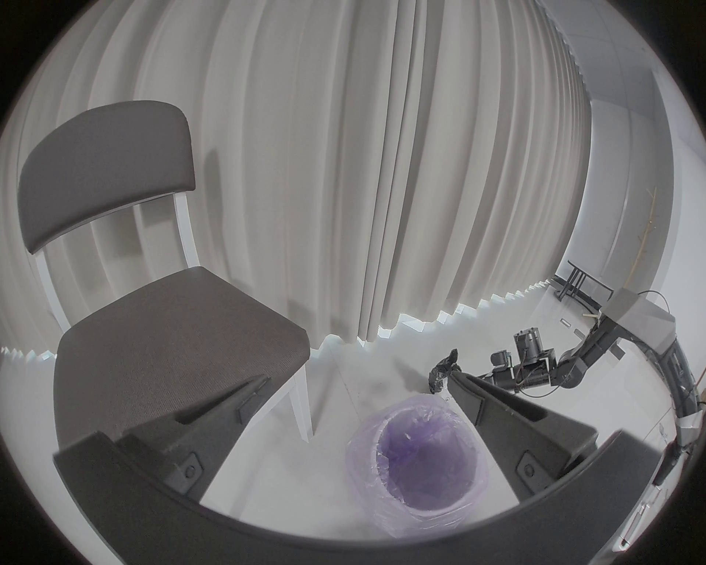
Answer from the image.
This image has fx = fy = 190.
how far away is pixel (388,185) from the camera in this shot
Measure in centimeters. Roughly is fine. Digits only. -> 48
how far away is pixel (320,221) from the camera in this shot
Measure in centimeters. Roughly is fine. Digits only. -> 48
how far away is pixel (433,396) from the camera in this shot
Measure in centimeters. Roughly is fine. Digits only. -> 38
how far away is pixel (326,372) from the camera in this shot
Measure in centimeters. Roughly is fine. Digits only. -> 66
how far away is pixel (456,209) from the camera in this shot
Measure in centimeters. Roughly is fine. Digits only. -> 67
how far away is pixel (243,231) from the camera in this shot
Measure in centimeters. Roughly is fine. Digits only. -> 42
